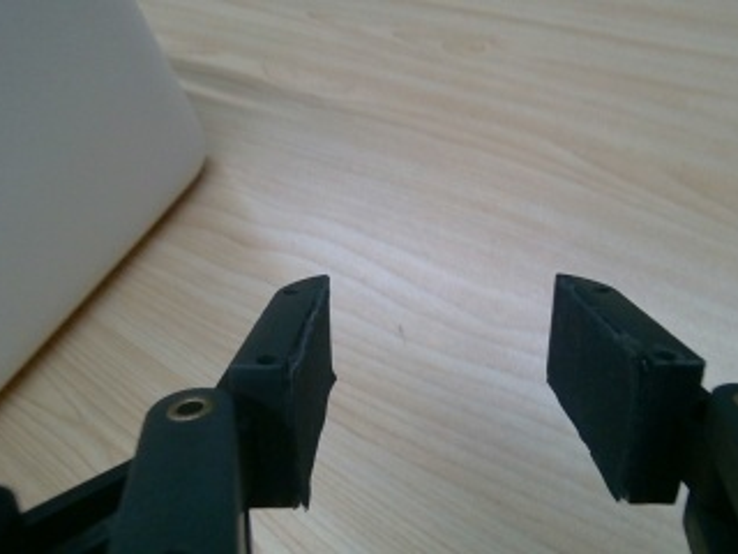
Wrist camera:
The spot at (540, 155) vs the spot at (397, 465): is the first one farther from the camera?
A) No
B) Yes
B)
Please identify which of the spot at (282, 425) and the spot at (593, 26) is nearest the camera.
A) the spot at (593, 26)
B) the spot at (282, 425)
B)
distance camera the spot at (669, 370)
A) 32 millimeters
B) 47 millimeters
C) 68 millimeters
C)
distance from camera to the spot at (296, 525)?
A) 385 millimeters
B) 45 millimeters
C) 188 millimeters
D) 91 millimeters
C)
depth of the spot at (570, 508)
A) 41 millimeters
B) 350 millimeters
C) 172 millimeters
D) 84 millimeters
C)
